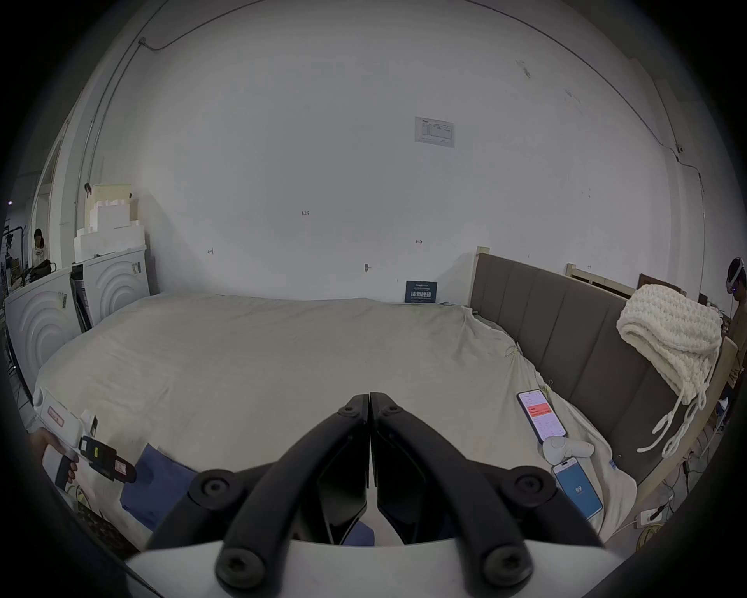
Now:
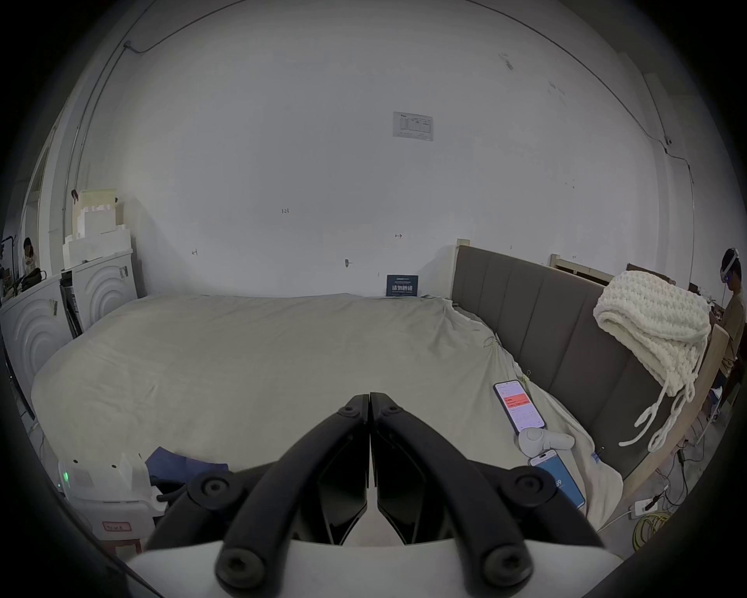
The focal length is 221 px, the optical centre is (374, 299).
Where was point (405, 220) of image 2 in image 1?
[425, 226]
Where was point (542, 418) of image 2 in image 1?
[563, 427]
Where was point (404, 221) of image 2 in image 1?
[424, 227]
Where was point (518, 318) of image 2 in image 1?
[540, 328]
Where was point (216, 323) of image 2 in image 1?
[233, 324]
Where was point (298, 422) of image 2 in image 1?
hidden
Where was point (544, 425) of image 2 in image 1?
[566, 434]
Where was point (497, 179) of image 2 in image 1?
[516, 187]
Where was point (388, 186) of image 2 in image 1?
[409, 191]
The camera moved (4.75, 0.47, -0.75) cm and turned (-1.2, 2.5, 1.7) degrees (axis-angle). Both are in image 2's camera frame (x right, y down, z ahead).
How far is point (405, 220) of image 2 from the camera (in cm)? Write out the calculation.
In image 1: (425, 226)
Lens distortion: small
Corrected for the turn = (425, 226) rotated by (1.2, -2.5, -1.7) degrees = (413, 220)
Disparity in x = 413 - 405 = 8 px, too small to triangulate
Estimated depth: about 112.4 cm
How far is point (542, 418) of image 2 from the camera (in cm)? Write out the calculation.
In image 1: (563, 427)
Lens distortion: too large to triangulate
Estimated depth: about 35.4 cm
